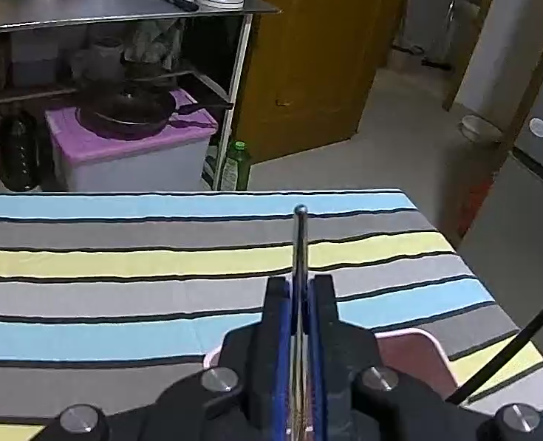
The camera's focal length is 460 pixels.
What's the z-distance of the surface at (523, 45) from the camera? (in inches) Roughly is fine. 96 in
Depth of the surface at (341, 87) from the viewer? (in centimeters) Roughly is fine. 200 cm
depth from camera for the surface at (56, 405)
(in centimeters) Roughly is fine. 31 cm
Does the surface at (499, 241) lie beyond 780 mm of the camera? yes
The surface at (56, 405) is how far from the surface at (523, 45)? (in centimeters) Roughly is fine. 304 cm
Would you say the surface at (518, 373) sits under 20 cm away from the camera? no
